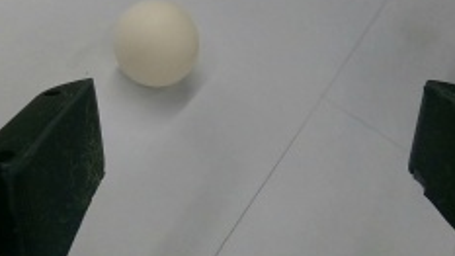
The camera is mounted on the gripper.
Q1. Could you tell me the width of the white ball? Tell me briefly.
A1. The width across the white ball works out to 1.5 inches.

